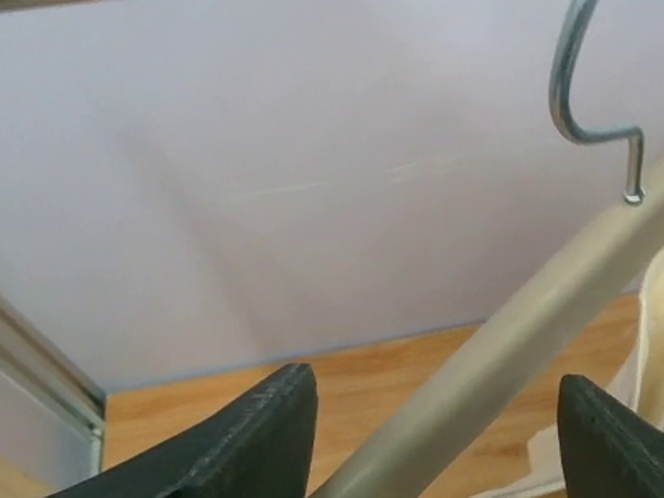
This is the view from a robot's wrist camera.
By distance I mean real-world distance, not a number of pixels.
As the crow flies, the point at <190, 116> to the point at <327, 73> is 9.0 centimetres.
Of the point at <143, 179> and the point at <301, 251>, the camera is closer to the point at <143, 179>.
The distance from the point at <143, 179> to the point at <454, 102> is 21.4 centimetres.
